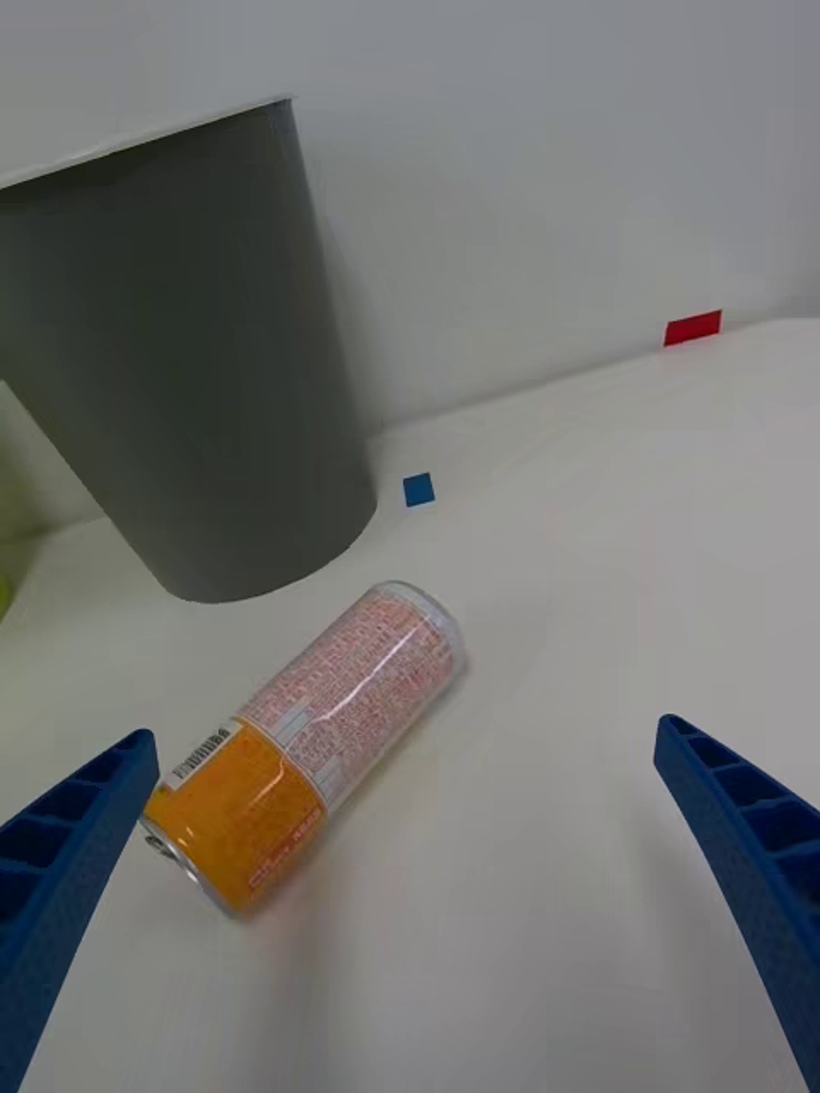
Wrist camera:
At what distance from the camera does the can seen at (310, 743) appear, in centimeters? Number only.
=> 23.6
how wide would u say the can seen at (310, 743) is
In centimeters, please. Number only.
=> 5.0
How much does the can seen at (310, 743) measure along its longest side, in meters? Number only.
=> 0.132
